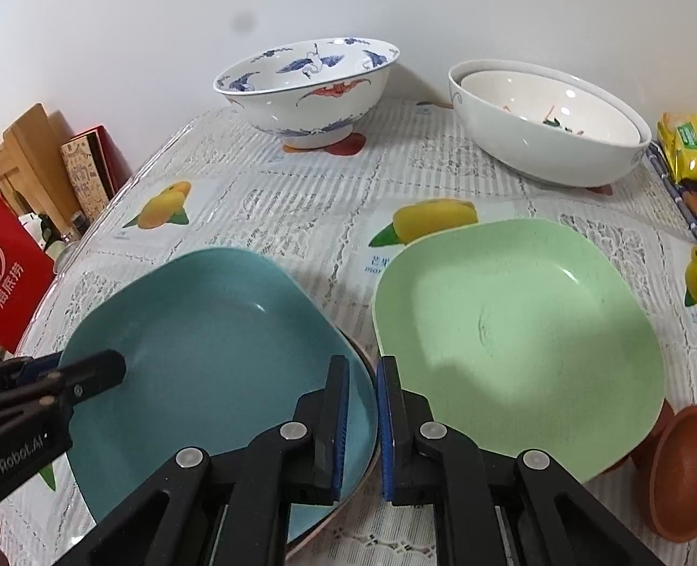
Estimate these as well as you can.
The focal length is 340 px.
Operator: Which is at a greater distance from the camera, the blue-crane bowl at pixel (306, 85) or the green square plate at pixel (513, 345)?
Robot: the blue-crane bowl
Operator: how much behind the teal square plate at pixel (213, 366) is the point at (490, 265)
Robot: approx. 0.029 meters
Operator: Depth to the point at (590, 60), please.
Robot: approx. 0.248 meters
